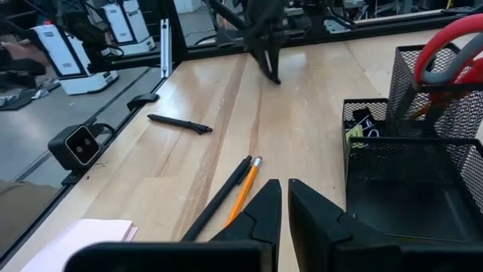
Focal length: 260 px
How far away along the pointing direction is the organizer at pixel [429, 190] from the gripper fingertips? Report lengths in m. 0.115 m from the fingertips.
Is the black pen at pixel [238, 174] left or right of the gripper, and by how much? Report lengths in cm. It comes to 3.1 cm left.
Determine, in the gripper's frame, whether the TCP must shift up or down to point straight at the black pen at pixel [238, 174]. Move the gripper down.
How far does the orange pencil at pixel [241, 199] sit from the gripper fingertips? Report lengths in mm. Close to 158 mm.
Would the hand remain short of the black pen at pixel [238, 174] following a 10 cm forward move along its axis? yes
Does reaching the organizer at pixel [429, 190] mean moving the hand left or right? Should be right.
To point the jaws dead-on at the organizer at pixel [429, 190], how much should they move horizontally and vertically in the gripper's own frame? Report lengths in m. It's 0.151 m right and 0.069 m down.
